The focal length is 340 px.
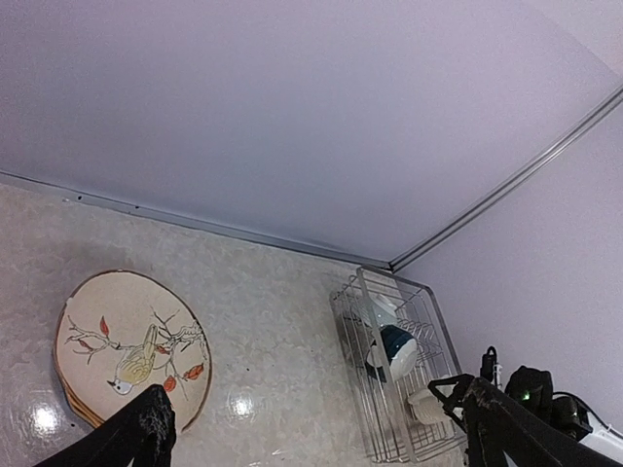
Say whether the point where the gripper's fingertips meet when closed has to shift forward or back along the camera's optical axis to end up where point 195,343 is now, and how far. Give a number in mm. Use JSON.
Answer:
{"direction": "forward", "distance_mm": 314}

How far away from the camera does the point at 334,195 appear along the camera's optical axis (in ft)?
2.273

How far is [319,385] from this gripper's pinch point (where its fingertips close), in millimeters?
527

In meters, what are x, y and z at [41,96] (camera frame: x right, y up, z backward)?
(-0.349, 0.177, -0.321)

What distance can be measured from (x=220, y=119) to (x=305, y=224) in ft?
1.129

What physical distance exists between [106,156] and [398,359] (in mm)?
588

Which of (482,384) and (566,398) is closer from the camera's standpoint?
(482,384)

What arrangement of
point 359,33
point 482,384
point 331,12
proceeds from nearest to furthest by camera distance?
point 482,384 < point 331,12 < point 359,33

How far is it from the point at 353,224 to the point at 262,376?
0.432m

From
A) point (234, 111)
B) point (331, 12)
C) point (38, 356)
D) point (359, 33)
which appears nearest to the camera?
point (38, 356)

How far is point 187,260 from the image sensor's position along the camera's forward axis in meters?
0.539

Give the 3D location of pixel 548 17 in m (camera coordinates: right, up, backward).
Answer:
(0.414, 0.381, -0.418)

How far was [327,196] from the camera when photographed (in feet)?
2.255

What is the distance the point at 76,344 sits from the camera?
283 mm

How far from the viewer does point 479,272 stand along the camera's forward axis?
2.931 ft

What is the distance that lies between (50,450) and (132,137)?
420 mm

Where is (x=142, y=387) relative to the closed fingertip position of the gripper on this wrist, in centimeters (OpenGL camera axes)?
(-18.9, -11.9, -22.8)

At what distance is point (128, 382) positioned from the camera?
31.1cm

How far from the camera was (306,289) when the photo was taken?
0.705m

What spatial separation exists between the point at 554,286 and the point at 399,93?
641mm

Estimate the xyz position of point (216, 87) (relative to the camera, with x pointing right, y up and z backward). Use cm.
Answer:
(-12.7, 19.4, -41.5)

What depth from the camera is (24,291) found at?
0.319 metres

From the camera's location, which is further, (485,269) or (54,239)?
(485,269)

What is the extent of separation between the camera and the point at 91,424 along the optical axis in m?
0.264

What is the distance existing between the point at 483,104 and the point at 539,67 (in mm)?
152

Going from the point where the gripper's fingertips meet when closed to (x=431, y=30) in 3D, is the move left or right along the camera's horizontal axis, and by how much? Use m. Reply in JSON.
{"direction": "right", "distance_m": 0.172}

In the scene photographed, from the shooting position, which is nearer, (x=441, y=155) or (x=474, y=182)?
(x=441, y=155)
